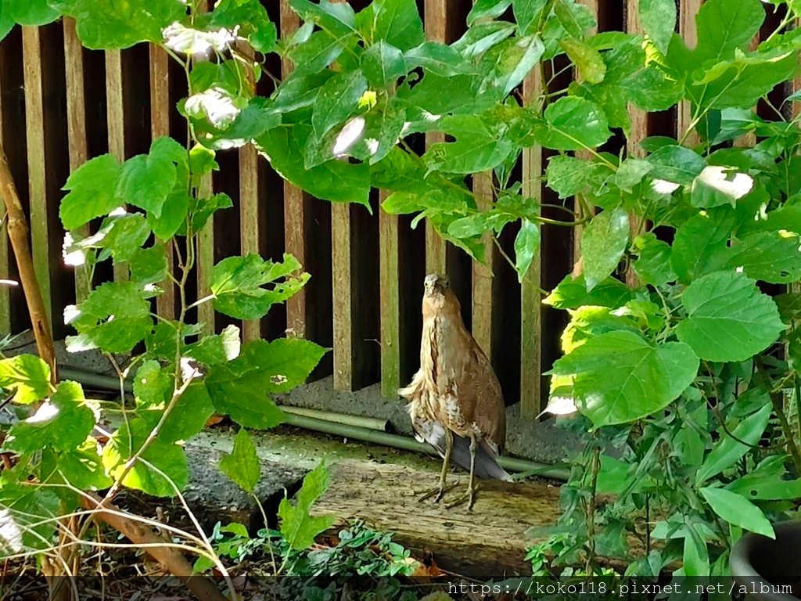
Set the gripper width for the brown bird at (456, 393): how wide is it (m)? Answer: ~0.166 m.
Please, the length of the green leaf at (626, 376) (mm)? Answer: ~145 mm.
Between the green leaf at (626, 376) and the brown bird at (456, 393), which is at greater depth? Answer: The brown bird.
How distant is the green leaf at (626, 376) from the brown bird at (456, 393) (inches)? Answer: ~46.0 in.
